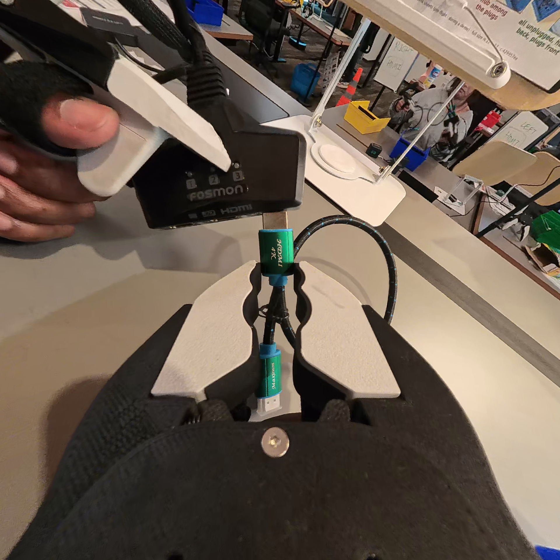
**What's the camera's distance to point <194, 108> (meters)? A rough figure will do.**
About 0.13 meters.

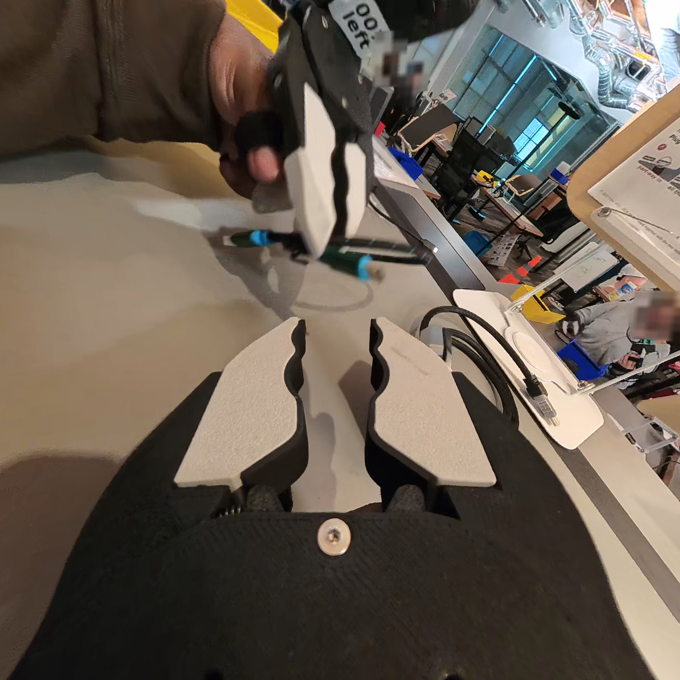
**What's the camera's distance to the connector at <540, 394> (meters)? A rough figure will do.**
About 0.31 meters.

